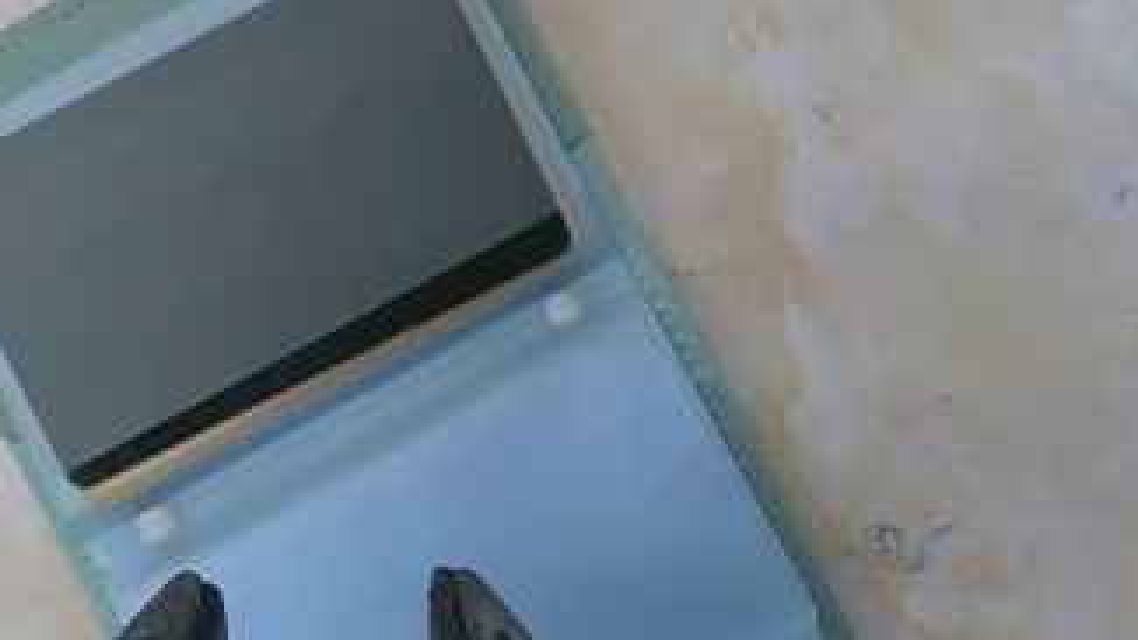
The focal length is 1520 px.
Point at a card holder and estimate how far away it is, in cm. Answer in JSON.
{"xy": [369, 372], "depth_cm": 23.0}
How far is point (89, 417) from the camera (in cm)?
23.2
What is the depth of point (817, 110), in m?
0.236
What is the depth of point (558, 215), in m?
0.228
